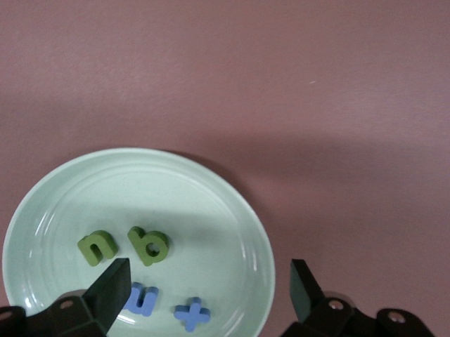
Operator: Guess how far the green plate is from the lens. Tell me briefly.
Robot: 208 millimetres from the camera.
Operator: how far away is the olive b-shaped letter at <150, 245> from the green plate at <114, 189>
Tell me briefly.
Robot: Somewhere around 52 millimetres.
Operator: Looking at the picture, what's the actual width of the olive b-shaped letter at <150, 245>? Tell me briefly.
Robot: That'd be about 25 millimetres.
